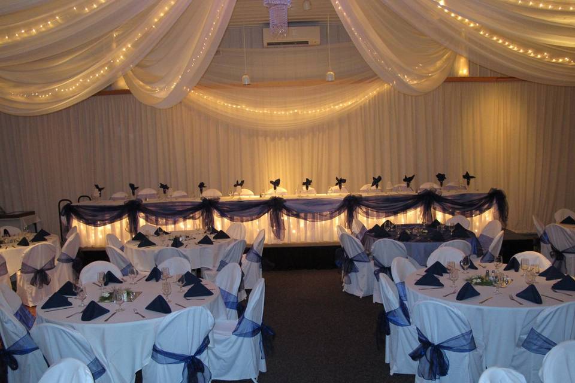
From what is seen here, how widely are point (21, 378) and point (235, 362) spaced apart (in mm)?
1562

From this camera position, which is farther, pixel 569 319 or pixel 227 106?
pixel 227 106

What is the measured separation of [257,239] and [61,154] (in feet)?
22.6

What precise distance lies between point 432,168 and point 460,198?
9.31 ft

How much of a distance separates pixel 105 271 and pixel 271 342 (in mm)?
1928

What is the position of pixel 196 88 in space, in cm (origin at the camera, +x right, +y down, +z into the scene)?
(-189, -214, 1007)

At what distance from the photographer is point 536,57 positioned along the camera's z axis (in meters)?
4.44

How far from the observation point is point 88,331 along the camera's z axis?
3471 mm

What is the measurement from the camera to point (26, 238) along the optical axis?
21.7 ft

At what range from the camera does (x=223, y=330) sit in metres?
4.10

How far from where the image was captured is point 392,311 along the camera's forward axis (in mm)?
3969

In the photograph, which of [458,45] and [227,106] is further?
[227,106]

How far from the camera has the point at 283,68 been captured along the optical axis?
10297 millimetres

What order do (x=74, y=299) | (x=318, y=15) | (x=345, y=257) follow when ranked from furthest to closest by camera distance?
(x=318, y=15) > (x=345, y=257) > (x=74, y=299)

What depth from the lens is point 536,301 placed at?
11.8 ft

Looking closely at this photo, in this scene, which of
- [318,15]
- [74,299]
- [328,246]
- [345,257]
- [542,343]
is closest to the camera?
[542,343]

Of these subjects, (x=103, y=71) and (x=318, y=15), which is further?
(x=318, y=15)

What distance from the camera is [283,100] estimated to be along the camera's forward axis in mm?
10594

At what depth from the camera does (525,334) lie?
11.8 feet

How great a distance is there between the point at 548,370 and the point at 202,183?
25.2 ft

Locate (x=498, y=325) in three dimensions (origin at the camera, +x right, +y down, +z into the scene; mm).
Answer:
(1558, 988, 3590)

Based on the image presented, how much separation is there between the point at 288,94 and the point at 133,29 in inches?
262

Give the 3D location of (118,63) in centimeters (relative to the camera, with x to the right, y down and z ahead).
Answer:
(-149, -113, 430)
